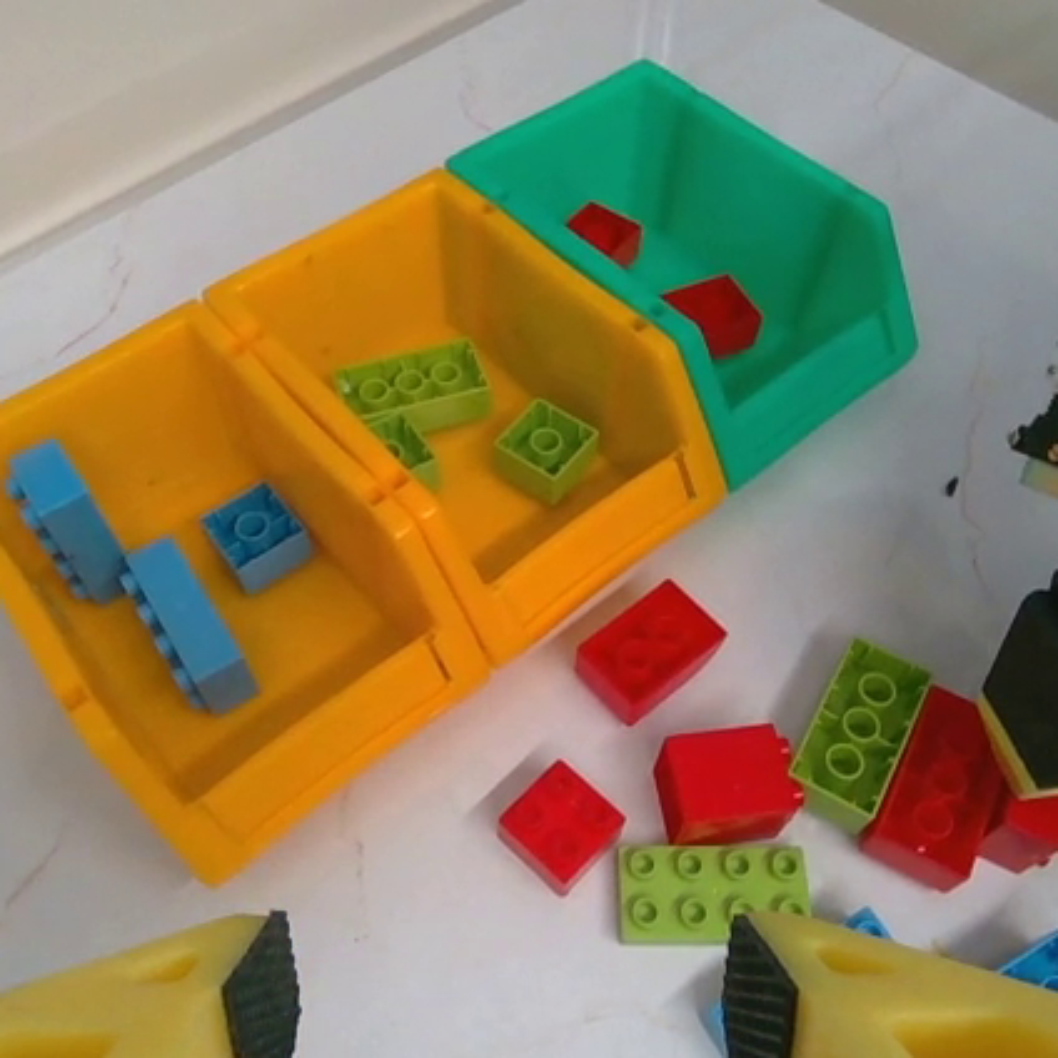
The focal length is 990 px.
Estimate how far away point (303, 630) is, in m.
0.39
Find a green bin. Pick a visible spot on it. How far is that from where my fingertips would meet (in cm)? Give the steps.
Where the fingertips would meet: at (506, 962), depth ≈ 9.4 cm
Green bin: at (814, 375), depth ≈ 40.1 cm
Ahead = object depth − fingertip depth = 40.1 − 9.4 = 30.7 cm
Right of the fingertips ≈ 13.1 cm
Down from the fingertips ≈ -12.6 cm
Distance = √(ahead² + right² + down²) = √(30.7² + 13.1² + (-12.6)²) = 35.7 cm
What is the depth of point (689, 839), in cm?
33.5
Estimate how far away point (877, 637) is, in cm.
38.8
